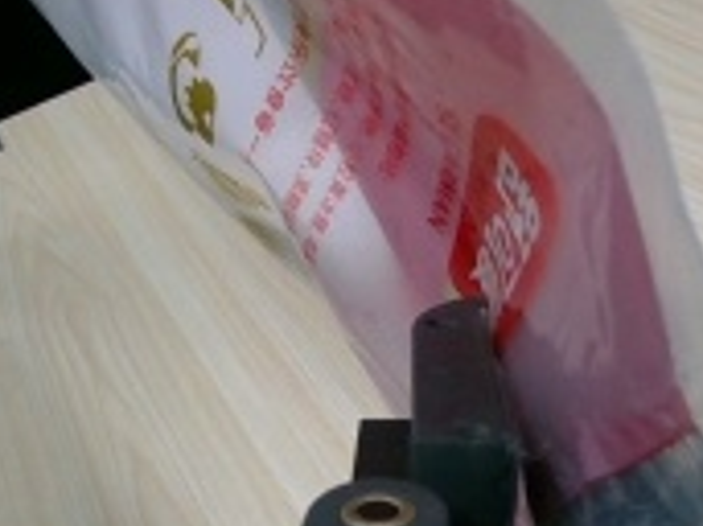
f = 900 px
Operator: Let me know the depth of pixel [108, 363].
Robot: around 37.9cm
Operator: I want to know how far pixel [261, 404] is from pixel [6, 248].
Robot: around 19.1cm
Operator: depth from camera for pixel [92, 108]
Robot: around 55.3cm
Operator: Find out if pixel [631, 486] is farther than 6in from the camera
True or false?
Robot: false
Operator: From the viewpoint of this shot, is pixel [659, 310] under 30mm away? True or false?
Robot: false
